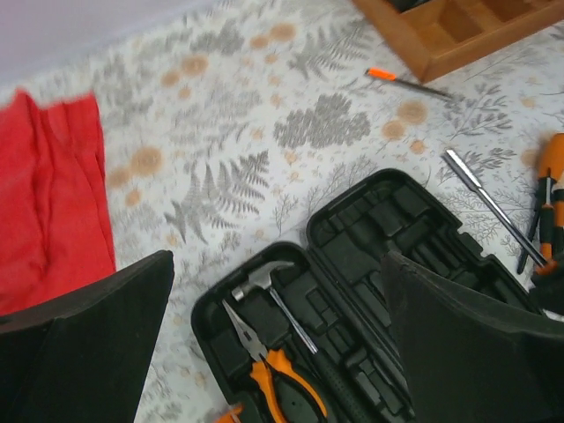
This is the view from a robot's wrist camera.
Prompt: Answer right or left: which side of the gripper is the orange-handled pliers located at 267,360 on in the image?
Response: left

Prompt: The orange-handled pliers located at 267,360 is the goal: which vertical direction on screen gets the black tool case located at 331,290 there?
Response: down

Prompt: To line up with the black tool case located at 331,290, should the gripper sidestep left or right?
Response: right

Prompt: With a forward move of 3.5 cm, do the fingertips end up short of where they'd be level with the black tool case located at 331,290?
Response: yes

